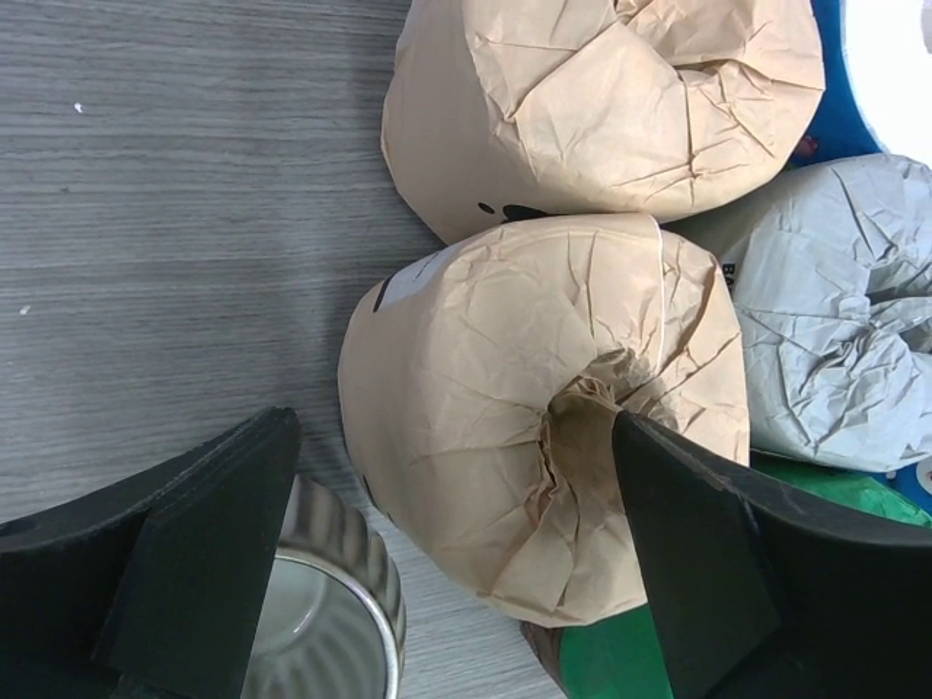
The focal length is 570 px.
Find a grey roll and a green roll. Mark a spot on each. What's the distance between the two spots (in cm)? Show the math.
Grey roll: pixel (830, 335), depth ≈ 15.9 cm
Green roll: pixel (618, 658), depth ≈ 17.9 cm
Difference across the image ≈ 11.5 cm
Depth difference = 17.9 - 15.9 = 2.0 cm
Distance = √(difference across the image² + depth difference²) = √(11.5² + 2.0²) = 11.7 cm
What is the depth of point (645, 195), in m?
0.14
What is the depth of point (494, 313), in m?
0.12
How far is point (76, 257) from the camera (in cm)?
19.8
